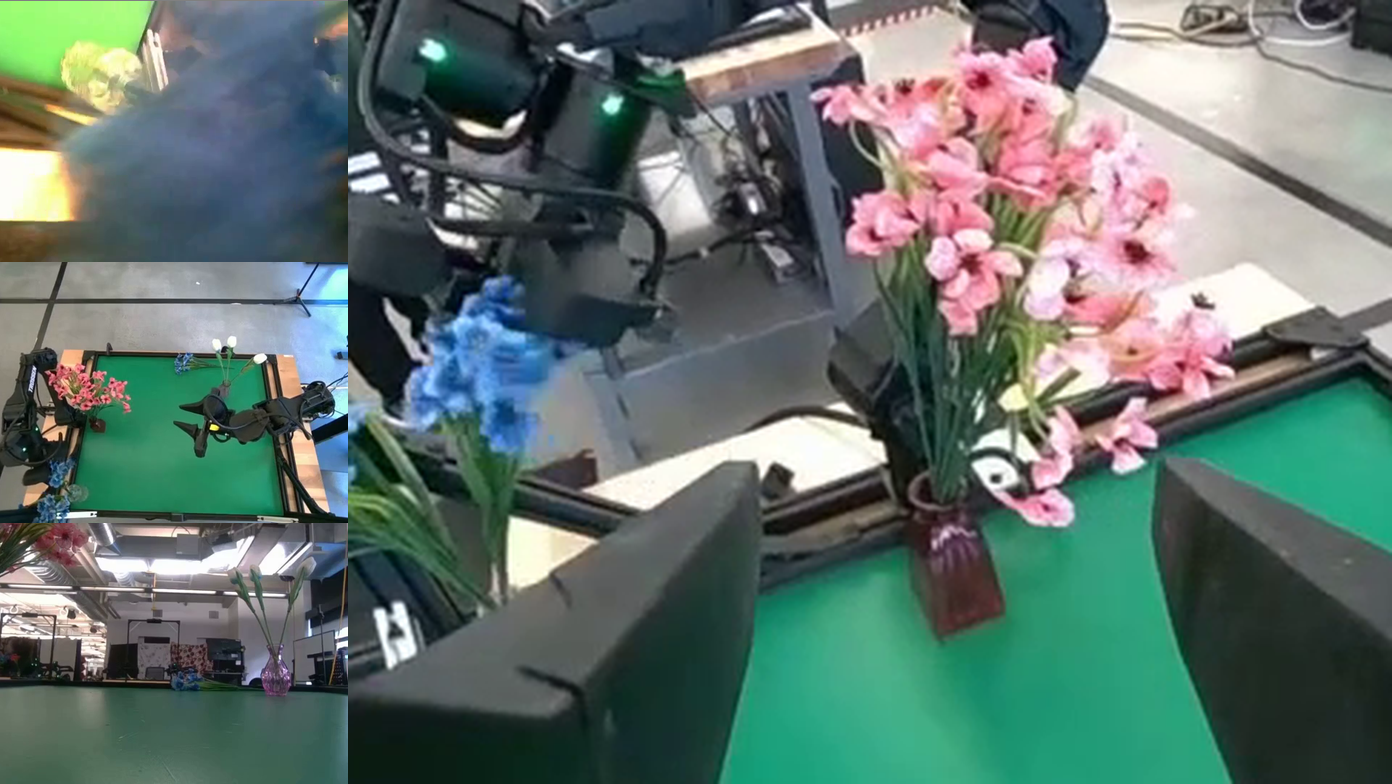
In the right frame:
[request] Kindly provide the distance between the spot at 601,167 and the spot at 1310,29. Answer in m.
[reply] 3.67 m
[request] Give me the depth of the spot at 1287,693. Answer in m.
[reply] 0.08 m
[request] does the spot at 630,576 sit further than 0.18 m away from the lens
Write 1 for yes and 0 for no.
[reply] 0
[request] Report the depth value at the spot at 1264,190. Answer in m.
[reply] 2.63 m
